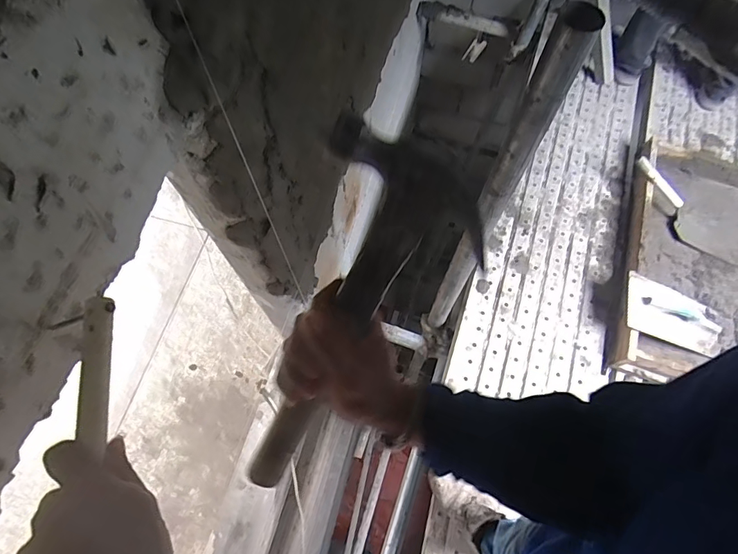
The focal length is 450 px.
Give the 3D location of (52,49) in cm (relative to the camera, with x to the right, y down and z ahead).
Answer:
(-22.5, -16.2, 32.0)

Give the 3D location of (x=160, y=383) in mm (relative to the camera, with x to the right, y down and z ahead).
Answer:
(-1186, 610, 2567)

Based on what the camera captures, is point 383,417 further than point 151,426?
No

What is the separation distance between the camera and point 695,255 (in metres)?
1.380

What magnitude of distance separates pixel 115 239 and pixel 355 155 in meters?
0.289

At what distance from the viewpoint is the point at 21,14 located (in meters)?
0.284

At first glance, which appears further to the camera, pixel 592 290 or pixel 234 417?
pixel 234 417

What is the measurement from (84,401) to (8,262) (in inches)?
4.55

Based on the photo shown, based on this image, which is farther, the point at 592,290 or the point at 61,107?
the point at 592,290

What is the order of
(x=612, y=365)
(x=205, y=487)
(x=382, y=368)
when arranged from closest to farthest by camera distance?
(x=382, y=368) < (x=612, y=365) < (x=205, y=487)

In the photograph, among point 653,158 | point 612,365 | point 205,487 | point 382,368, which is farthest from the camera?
point 205,487

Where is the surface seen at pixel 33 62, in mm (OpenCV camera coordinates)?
(-230, -147, 308)

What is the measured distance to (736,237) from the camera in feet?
4.597

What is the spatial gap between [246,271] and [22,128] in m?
0.701

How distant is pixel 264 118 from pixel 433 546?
3.460 feet

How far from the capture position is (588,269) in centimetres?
134.9

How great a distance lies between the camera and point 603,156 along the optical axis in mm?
1517

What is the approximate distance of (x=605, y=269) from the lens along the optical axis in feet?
4.432

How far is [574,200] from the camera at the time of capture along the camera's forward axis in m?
1.441

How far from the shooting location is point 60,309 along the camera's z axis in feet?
1.261

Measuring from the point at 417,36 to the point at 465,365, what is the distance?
53.61 inches

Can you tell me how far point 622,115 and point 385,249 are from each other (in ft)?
5.406

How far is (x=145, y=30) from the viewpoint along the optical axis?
0.403 metres
